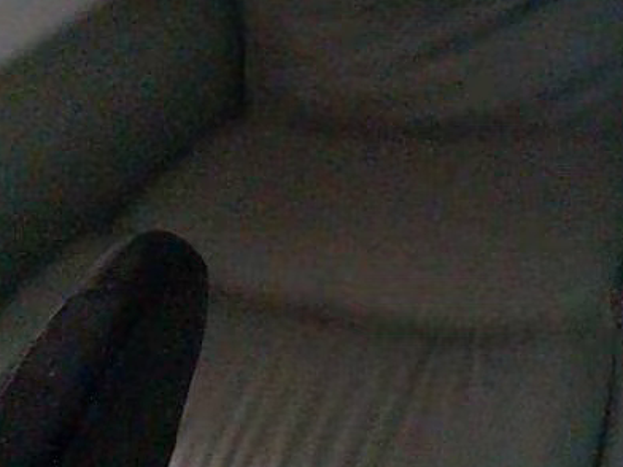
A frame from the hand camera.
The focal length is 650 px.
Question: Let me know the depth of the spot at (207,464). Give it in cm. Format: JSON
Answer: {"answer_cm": 53.2}

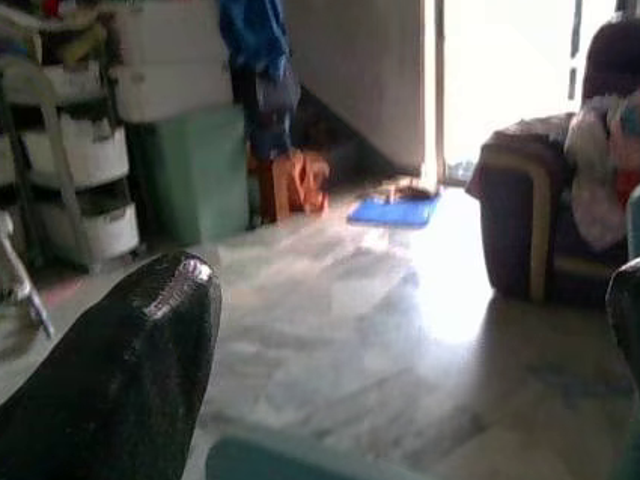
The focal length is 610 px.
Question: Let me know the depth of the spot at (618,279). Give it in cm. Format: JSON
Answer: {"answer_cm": 9.9}

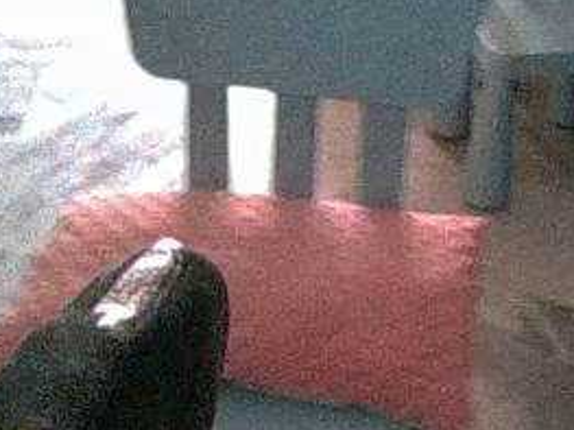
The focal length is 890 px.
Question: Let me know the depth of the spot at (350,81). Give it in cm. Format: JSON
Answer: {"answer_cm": 90.2}

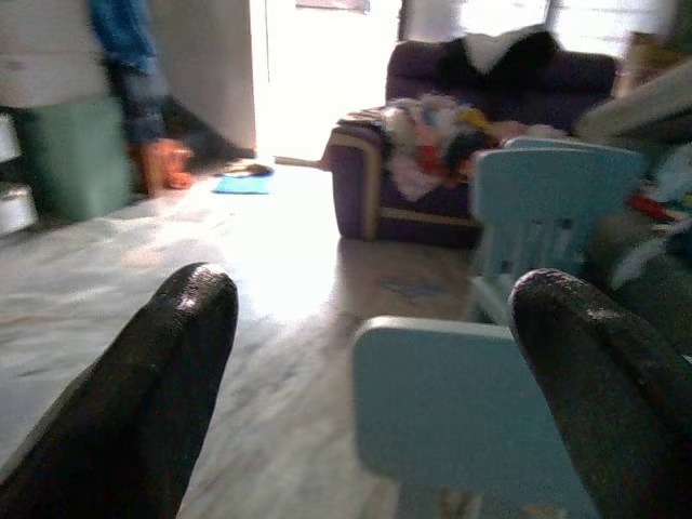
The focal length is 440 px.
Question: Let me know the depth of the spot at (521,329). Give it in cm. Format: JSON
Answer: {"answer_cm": 10.3}

